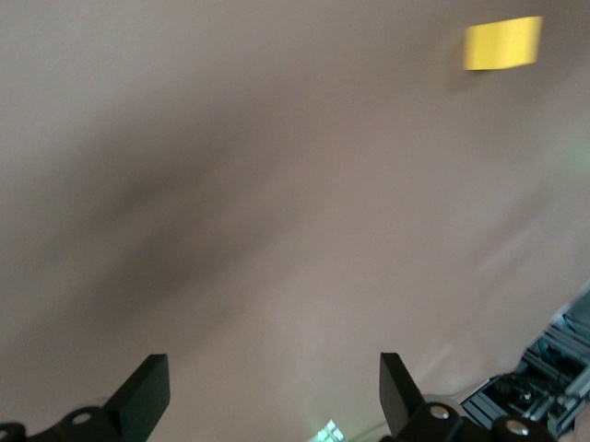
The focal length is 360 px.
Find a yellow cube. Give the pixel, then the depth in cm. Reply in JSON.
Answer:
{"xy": [503, 43], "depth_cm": 39.7}

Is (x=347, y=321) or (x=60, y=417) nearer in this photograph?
(x=60, y=417)

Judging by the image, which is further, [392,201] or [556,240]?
[556,240]

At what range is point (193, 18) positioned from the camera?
296 millimetres

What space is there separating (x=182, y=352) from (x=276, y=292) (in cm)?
12.2

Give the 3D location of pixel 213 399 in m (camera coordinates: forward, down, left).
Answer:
(0.433, 0.212, 0.103)

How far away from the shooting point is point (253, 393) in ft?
1.509

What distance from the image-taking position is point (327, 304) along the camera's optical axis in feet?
1.537

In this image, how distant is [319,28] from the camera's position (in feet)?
1.140

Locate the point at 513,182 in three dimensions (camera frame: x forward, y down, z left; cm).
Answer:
(56.9, -6.8, -34.7)

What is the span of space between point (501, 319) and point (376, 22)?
0.603m

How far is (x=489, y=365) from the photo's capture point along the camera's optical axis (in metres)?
0.735

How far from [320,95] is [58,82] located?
0.230 meters

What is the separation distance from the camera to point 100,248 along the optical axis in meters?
0.320

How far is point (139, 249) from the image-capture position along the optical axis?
1.103 feet

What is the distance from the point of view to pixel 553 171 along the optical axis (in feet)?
1.999

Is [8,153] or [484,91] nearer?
[8,153]

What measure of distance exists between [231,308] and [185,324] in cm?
5.2
